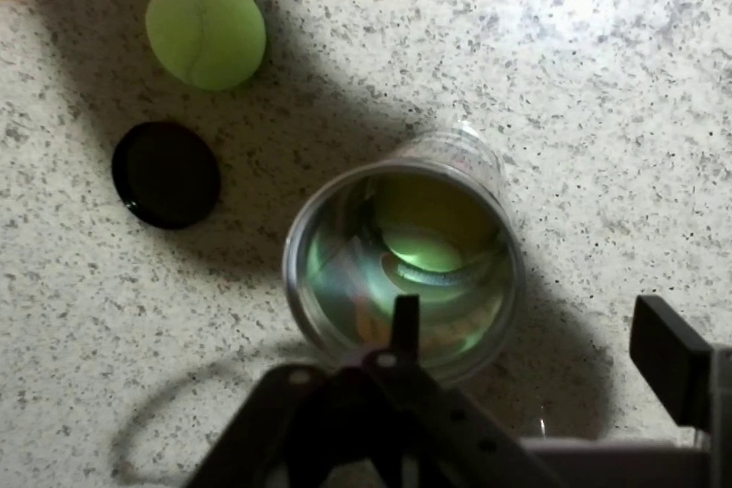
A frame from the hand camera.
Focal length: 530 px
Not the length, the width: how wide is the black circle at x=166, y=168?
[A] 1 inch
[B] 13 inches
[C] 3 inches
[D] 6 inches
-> C
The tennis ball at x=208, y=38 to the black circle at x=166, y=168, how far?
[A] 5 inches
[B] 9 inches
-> A
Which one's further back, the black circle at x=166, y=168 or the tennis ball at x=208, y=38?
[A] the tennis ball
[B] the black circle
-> B
